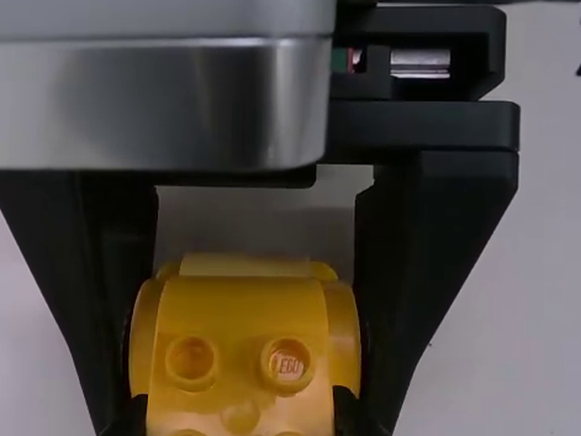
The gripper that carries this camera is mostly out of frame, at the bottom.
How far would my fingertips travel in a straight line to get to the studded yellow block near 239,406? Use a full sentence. The gap between the jaw tips and the studded yellow block near 239,406 is about 0.6 in.
